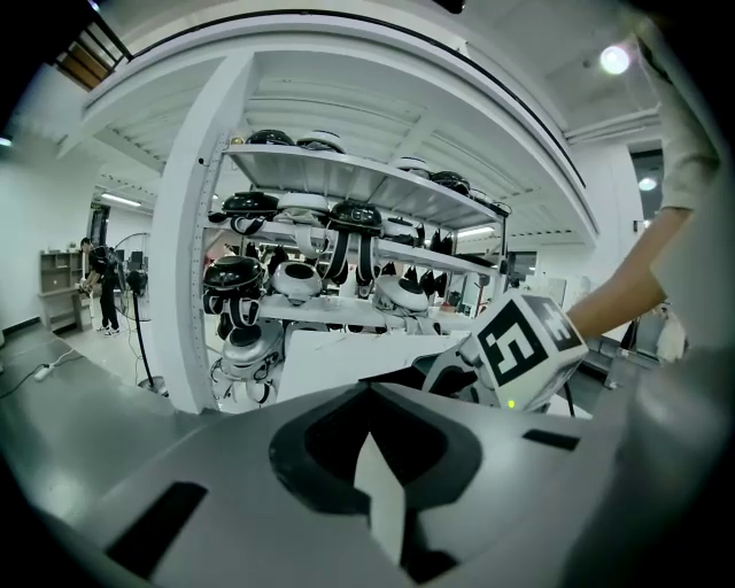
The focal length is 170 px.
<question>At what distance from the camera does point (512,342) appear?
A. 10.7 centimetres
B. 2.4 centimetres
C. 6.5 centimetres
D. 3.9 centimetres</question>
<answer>A</answer>
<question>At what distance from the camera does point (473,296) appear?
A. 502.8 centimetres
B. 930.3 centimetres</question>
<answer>A</answer>
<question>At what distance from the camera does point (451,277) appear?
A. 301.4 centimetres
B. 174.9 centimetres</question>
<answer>B</answer>
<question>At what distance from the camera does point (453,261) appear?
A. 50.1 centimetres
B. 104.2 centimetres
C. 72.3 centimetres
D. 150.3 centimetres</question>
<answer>B</answer>
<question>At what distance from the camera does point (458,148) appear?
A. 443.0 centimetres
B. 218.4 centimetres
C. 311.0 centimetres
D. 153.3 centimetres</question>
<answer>D</answer>
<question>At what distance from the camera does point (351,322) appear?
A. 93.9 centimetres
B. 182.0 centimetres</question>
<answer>A</answer>
